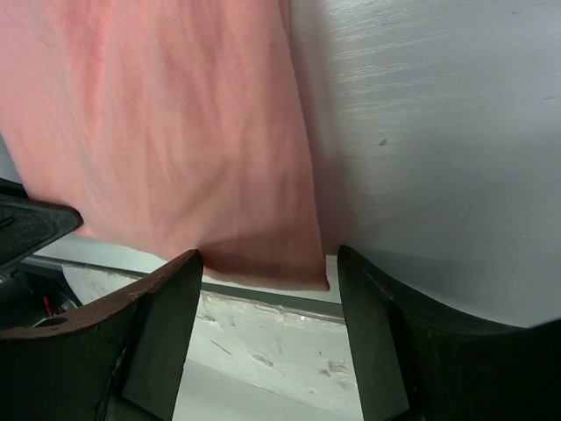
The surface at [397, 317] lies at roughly 8.1 cm from the camera.
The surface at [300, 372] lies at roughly 21.4 cm from the camera.
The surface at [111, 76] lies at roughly 14.7 cm from the camera.
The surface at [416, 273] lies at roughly 13.8 cm from the camera.
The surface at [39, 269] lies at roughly 37.8 cm from the camera.
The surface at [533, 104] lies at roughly 9.2 cm from the camera.
